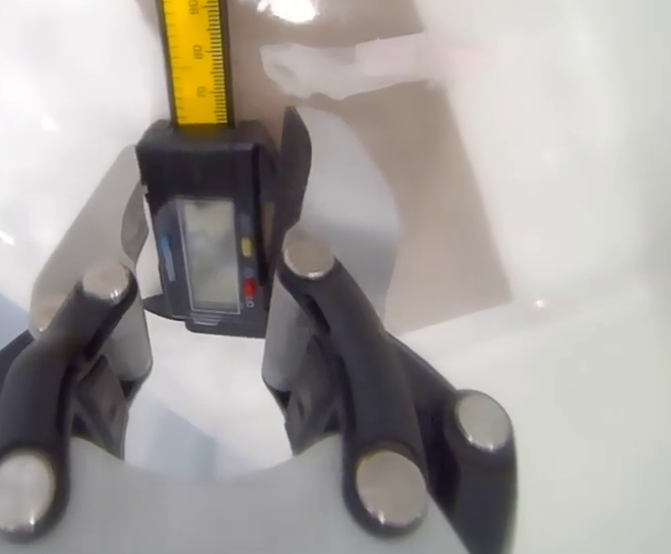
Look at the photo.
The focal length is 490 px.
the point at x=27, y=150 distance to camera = 12 centimetres.
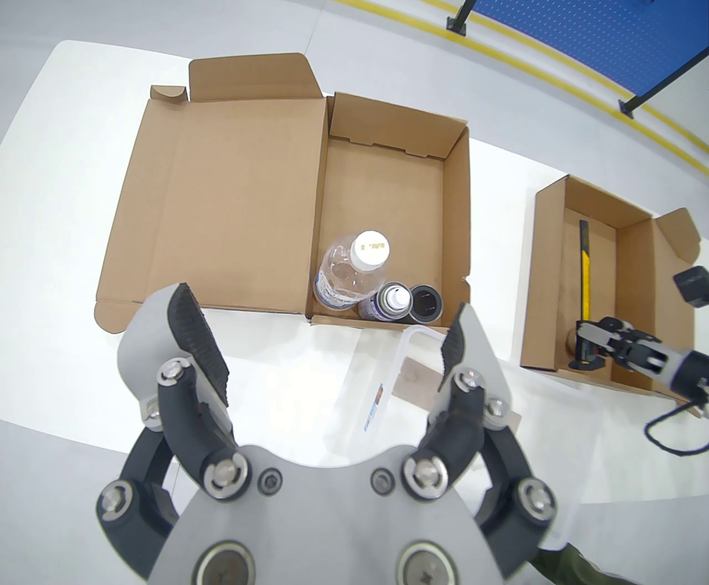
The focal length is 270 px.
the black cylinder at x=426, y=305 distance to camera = 34 centimetres.
